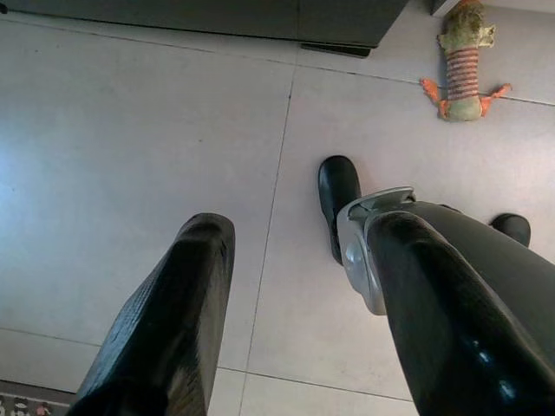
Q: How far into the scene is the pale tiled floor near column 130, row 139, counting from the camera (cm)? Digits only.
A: 62.2
